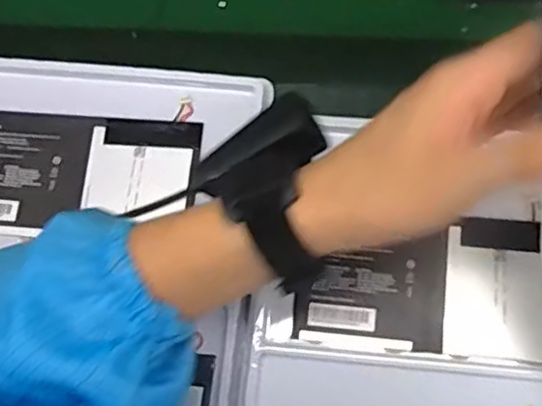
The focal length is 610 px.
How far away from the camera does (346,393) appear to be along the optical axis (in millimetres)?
386

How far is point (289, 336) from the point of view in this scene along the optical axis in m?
0.393

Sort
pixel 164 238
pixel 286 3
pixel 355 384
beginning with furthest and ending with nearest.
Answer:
1. pixel 286 3
2. pixel 355 384
3. pixel 164 238

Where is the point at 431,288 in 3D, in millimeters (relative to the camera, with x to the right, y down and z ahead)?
(105, 56, 392)

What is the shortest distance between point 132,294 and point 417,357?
0.199 m

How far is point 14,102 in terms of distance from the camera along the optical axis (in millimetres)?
464

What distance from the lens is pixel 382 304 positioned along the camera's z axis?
15.50 inches

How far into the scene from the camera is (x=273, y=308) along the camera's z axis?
0.395 metres

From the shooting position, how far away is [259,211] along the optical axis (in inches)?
10.42

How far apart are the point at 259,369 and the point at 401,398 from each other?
91 millimetres

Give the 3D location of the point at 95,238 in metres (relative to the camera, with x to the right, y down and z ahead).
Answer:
(-0.079, 0.016, 0.285)

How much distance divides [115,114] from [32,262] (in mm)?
203

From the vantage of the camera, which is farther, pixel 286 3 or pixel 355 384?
pixel 286 3

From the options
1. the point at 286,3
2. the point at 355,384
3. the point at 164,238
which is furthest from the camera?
the point at 286,3

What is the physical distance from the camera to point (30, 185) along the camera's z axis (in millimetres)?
449

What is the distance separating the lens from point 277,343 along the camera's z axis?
392 millimetres

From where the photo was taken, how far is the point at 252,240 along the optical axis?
269 millimetres

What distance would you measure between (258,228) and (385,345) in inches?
6.54

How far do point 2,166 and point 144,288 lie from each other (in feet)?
0.750

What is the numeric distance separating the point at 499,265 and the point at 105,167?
0.280 metres

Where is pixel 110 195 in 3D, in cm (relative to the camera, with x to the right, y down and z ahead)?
(-10.9, -0.5, 43.4)

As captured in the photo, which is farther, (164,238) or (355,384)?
(355,384)
